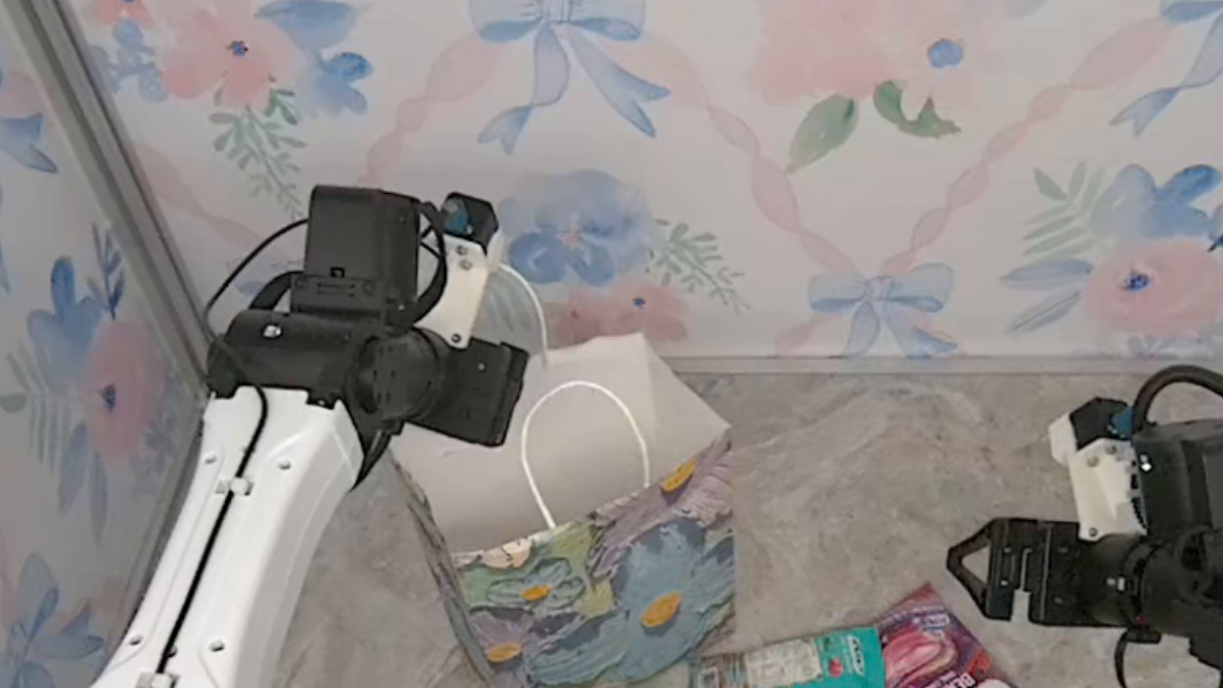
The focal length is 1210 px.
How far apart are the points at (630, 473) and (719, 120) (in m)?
0.426
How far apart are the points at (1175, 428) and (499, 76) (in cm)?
63.5
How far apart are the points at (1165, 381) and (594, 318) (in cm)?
65.7
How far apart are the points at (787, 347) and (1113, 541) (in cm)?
56.3
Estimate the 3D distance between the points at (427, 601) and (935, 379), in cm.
54.6
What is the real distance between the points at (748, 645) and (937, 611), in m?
0.163
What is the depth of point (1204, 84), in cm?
103.3
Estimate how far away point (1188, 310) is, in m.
1.223
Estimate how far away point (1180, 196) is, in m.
1.121
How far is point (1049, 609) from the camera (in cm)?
75.8
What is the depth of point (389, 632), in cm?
103.5
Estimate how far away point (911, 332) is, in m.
1.244
